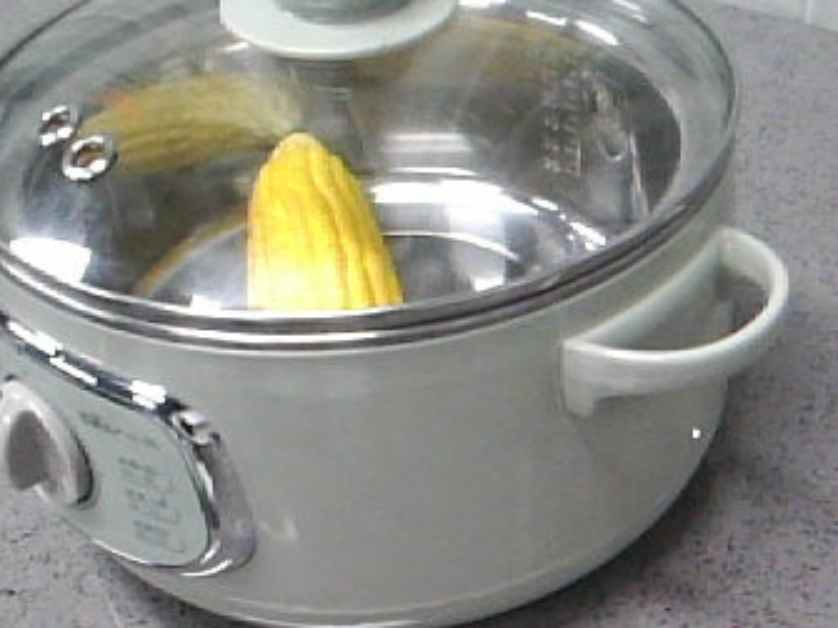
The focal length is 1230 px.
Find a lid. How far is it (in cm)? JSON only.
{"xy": [88, 178], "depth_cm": 39.2}
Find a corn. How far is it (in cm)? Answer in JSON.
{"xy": [316, 246], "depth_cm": 40.5}
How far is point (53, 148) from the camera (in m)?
0.389
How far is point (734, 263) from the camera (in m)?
0.355
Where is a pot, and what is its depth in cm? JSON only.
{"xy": [421, 461], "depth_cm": 33.1}
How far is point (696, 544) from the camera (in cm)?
43.5
